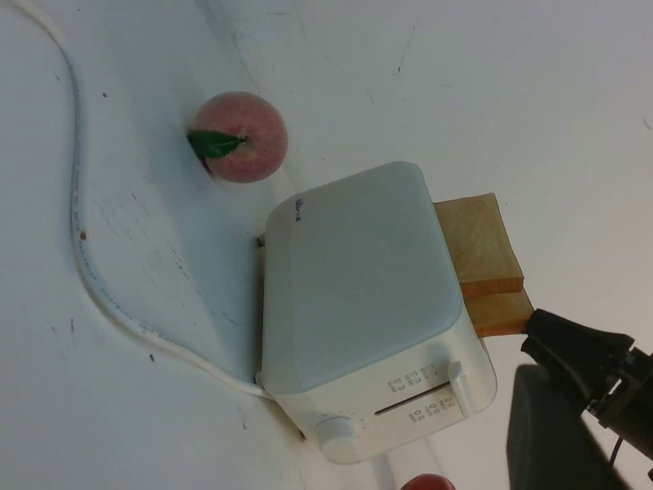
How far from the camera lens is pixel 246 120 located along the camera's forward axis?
0.507 meters

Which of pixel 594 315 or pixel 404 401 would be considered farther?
pixel 594 315

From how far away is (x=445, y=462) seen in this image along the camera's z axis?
999 mm

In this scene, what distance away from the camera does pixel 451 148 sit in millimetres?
764

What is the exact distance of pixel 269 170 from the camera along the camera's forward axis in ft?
1.740

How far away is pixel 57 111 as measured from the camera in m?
0.348

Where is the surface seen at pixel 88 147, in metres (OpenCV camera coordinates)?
(-0.136, -0.056, 0.366)

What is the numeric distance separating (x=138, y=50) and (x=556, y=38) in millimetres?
477

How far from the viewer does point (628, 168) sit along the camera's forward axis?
0.741 metres

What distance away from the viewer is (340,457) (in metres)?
0.480

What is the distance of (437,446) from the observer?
0.989 metres

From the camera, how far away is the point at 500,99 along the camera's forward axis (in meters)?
0.735

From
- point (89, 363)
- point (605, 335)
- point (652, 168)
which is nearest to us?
point (89, 363)

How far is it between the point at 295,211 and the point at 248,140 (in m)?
0.090

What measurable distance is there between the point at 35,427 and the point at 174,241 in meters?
0.194

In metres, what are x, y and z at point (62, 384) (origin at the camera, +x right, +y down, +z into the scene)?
(-0.115, 0.061, 0.280)

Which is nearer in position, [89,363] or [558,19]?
[89,363]

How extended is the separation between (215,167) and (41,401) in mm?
290

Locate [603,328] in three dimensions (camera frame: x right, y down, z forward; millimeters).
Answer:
(368, 111, 792)

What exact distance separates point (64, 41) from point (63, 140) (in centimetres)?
7.2

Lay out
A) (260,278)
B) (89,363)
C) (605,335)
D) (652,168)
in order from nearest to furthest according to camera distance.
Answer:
1. (89,363)
2. (605,335)
3. (260,278)
4. (652,168)

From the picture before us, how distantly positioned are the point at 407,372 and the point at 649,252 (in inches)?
19.85

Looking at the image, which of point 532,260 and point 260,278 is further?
point 532,260
